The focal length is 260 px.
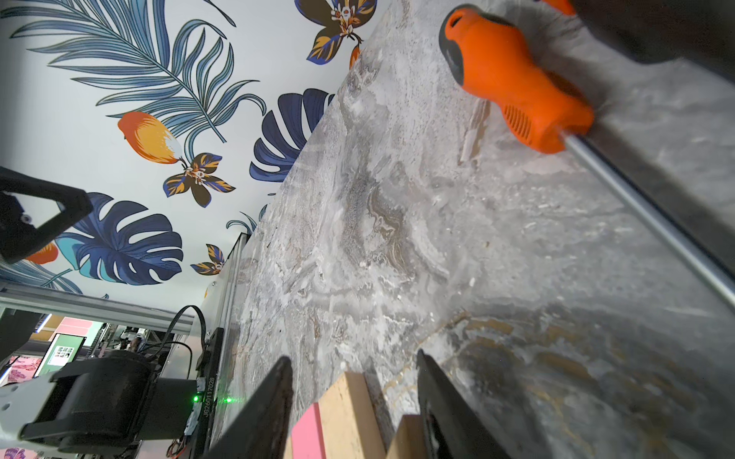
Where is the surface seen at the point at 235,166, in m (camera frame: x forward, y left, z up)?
(0.482, 0.226, 0.101)

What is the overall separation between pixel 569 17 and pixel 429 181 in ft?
0.314

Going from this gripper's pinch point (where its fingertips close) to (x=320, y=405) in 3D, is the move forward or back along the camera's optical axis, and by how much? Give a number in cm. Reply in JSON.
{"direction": "forward", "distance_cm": 5.0}

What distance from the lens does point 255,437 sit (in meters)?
0.062

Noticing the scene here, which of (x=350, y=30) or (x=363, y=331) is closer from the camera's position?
(x=363, y=331)

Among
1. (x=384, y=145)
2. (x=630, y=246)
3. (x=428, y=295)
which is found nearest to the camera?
(x=630, y=246)

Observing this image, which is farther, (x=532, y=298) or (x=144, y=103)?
(x=144, y=103)

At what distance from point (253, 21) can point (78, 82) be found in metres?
0.267

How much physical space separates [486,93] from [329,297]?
0.162 m

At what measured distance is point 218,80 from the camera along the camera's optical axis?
0.405 meters

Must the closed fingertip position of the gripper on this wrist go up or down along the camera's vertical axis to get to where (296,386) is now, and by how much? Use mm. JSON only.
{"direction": "down", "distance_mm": 65}

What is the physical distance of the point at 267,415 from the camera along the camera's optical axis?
0.068m

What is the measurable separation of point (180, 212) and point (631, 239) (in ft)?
1.993

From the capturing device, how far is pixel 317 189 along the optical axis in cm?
30.6

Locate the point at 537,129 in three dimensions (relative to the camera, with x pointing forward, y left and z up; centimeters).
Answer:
(9.6, -6.8, 3.3)

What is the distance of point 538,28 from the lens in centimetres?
13.6

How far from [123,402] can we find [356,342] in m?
0.309

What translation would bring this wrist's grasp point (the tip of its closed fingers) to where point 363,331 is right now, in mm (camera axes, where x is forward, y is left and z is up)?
(64, -4, -11)

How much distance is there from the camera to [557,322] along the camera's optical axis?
0.087 metres

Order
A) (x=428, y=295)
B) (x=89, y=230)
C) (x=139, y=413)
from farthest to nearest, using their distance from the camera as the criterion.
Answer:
(x=89, y=230)
(x=139, y=413)
(x=428, y=295)

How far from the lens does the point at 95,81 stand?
0.373 meters

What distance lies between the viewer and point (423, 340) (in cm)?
12.4

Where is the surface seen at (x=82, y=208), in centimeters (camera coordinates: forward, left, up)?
(19.1, 20.4, 1.1)

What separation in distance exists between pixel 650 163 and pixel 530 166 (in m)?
0.036

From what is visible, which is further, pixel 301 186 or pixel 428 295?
pixel 301 186

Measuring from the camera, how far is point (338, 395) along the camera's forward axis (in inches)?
5.38

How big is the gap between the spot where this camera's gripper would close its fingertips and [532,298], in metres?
0.070
